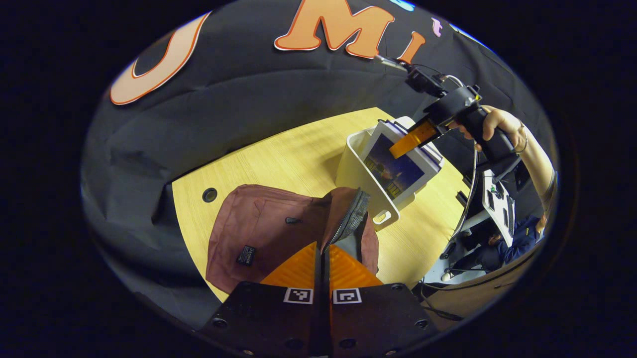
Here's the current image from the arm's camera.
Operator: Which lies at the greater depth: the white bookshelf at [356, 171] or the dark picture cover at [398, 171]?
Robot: That would be the white bookshelf.
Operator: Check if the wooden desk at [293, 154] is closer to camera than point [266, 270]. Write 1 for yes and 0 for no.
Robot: 0
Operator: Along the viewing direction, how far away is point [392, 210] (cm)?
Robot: Roughly 32.4 centimeters.
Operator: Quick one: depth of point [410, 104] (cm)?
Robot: Maybe 96.0 centimeters.
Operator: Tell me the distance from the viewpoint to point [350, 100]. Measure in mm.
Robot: I'd say 620 millimeters.
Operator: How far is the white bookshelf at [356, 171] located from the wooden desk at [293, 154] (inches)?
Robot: It comes to 10.0 inches.
